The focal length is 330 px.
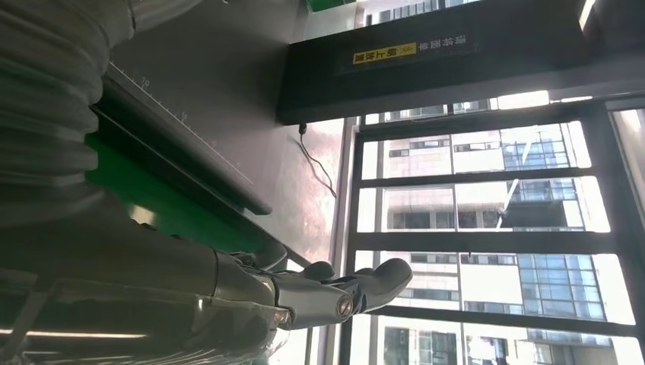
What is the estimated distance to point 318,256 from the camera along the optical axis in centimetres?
71.9

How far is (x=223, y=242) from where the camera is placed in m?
0.534
